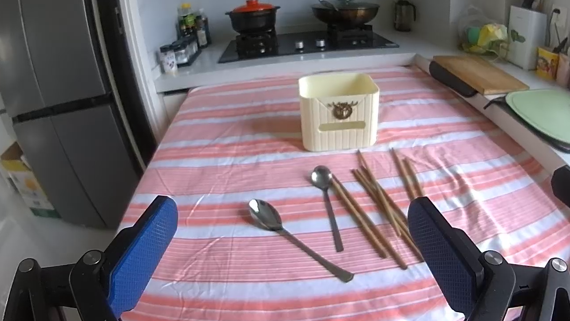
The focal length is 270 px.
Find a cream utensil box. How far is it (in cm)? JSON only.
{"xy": [339, 104], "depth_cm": 51.6}
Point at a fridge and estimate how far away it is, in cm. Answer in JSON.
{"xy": [75, 138], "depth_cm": 95.2}
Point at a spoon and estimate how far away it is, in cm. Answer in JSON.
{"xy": [263, 212], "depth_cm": 41.0}
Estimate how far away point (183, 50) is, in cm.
103.7
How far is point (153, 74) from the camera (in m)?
0.943
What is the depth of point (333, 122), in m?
0.539
